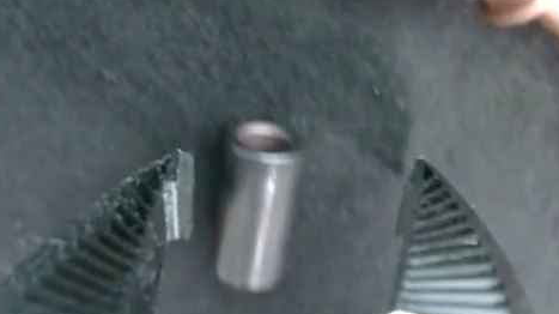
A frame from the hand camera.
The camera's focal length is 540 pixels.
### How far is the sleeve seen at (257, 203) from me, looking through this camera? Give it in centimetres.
About 12.1 centimetres.

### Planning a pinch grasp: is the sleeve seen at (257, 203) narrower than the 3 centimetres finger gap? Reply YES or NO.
YES

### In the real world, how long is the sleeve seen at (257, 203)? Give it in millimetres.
It measures roughly 41 millimetres.

